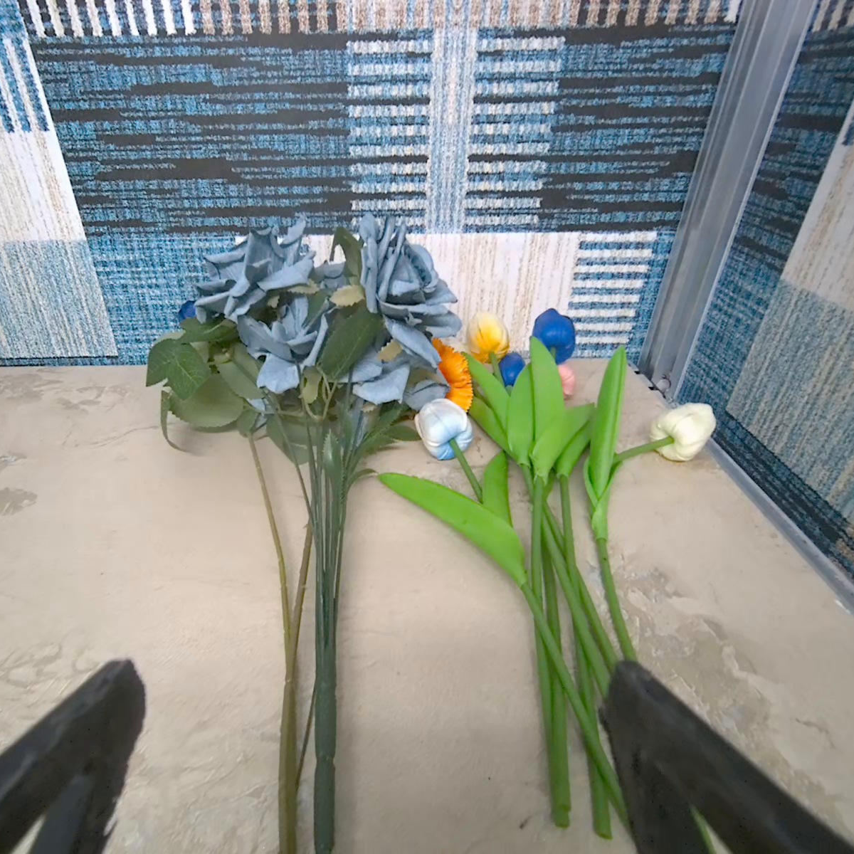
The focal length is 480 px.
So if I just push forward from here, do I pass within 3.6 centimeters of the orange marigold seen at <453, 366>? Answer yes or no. No.
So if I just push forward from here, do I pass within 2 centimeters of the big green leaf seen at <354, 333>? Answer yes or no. Yes.
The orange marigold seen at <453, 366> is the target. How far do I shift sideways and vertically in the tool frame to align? Right 6.6 centimeters and down 4.4 centimeters.
